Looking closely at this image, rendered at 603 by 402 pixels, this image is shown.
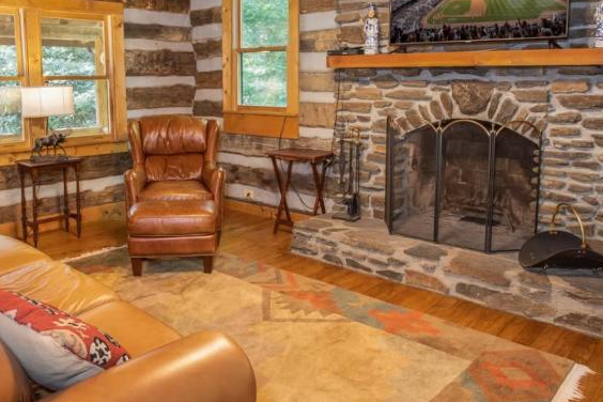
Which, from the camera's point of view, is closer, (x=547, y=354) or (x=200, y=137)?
(x=547, y=354)

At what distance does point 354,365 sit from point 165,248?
1597 millimetres

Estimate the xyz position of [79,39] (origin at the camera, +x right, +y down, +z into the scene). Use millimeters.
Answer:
(-2056, -1499, 4715)

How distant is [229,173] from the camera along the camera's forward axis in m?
5.58

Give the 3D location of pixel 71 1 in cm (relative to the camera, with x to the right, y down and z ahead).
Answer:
(-205, -177, 449)

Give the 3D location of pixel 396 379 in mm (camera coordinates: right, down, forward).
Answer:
(414, 790, 2600)

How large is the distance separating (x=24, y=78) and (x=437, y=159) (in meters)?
3.39

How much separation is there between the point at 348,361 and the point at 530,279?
126 cm

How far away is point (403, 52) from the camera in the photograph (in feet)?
12.7

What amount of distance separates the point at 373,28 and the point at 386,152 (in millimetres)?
928

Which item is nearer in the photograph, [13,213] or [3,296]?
[3,296]

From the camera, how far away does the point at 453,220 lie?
432 centimetres

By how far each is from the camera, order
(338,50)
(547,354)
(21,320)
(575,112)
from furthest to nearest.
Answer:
(338,50)
(575,112)
(547,354)
(21,320)

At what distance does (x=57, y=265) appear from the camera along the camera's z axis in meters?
2.50

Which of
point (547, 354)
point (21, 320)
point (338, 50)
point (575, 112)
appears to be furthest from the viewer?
point (338, 50)

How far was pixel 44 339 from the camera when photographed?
1.25 meters

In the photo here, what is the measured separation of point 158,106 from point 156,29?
2.58 ft

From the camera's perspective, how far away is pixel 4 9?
4.08 m

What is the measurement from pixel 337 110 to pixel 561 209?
179 cm

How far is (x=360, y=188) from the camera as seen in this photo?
4.38 meters

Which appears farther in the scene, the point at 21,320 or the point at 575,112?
the point at 575,112

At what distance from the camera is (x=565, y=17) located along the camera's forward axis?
10.6 ft

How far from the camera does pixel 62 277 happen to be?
2373 mm
